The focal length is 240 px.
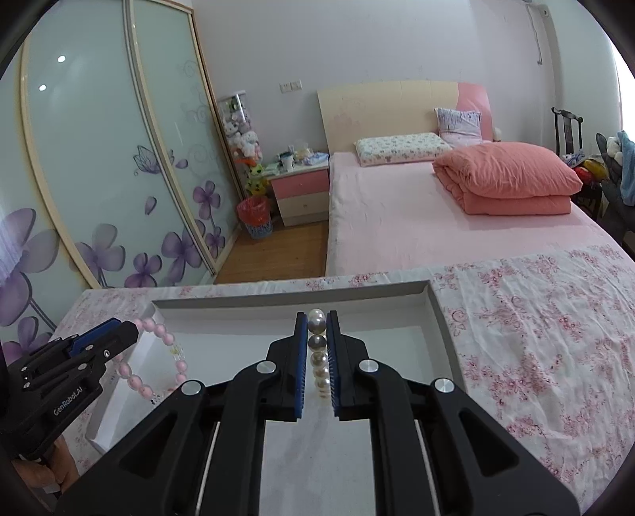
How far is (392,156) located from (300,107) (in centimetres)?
89.9

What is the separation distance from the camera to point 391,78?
1.519m

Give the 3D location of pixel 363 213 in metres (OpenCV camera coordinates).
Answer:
(0.199, -0.191, 1.035)

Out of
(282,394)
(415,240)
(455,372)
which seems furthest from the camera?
(415,240)

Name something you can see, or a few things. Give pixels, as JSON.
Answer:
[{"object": "pearl bracelet", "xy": [318, 345]}, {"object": "pink floral cloth", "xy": [536, 337]}]

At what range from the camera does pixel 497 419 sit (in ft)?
0.376

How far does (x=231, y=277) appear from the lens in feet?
5.312

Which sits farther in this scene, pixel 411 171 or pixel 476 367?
pixel 411 171

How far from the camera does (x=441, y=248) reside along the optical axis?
75.6 cm

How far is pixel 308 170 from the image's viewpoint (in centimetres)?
170.7

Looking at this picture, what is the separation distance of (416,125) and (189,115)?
69.22 inches

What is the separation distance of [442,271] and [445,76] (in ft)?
7.012

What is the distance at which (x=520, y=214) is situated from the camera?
0.772m

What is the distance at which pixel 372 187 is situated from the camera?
1.227m

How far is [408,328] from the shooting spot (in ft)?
0.679

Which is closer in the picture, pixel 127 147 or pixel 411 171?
pixel 127 147

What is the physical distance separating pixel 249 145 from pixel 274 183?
1.317ft

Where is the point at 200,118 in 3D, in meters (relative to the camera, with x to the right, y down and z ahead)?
(-0.923, -1.099, 1.549)
